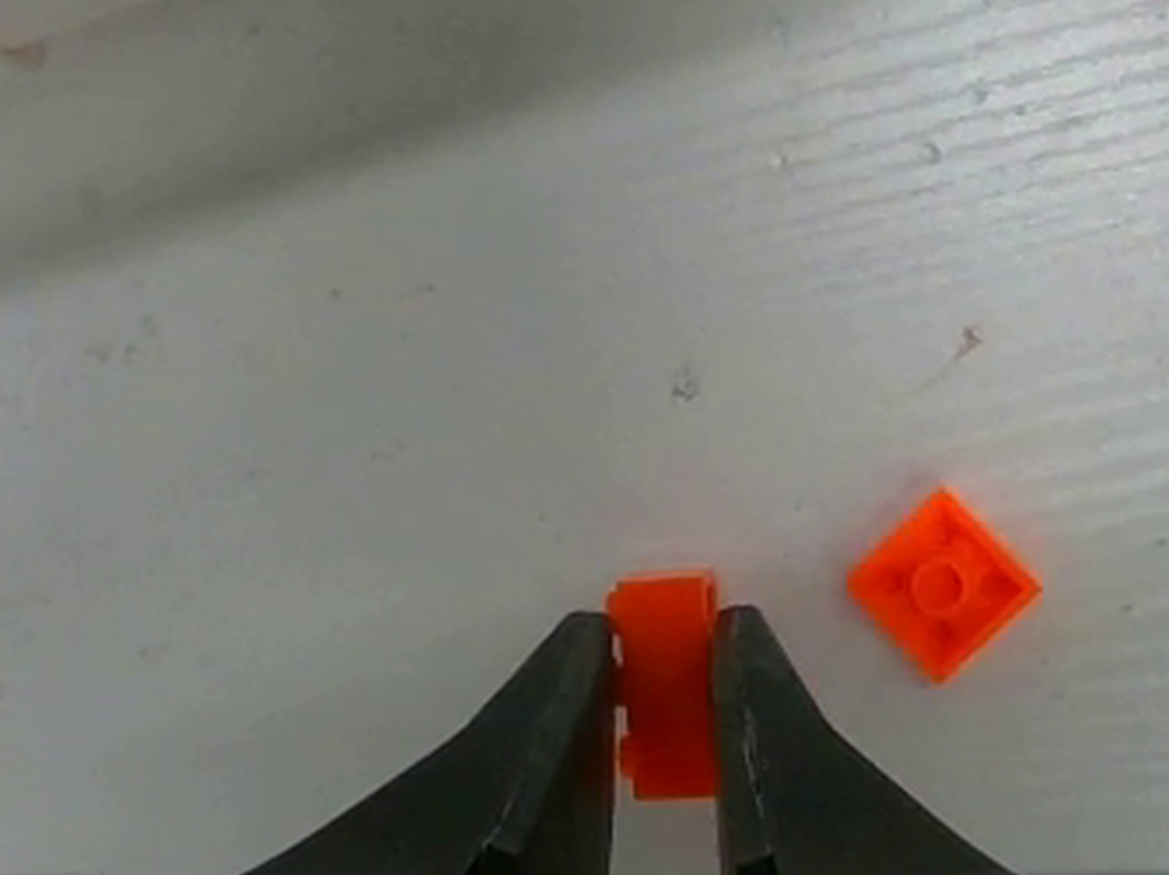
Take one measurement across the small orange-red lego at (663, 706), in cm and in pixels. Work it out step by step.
Real size ≈ 2.4 cm
Endpoints: (663, 575), (663, 799)
Size in pixels = 799 - 575 = 224 px
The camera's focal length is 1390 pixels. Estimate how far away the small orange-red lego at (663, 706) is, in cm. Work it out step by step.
Depth = focal length * real size / size in pixels = 1390 * 2.4 / 224 = 14.9 cm
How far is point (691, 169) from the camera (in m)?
0.16
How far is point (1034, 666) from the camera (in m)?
0.15
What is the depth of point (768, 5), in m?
0.16
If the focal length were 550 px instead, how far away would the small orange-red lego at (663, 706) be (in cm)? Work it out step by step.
Depth = focal length * real size / size in pixels = 550 * 2.4 / 224 = 5.9 cm
